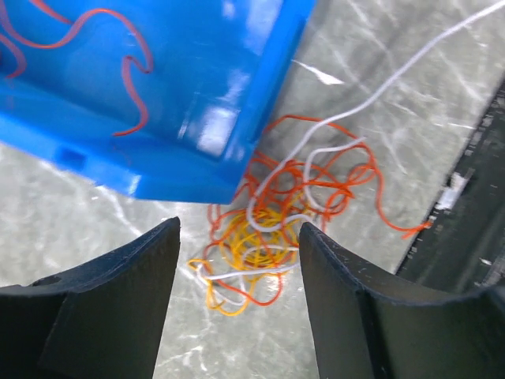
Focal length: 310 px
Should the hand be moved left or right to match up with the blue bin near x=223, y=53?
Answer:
Left
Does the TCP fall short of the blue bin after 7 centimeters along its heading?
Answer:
Yep
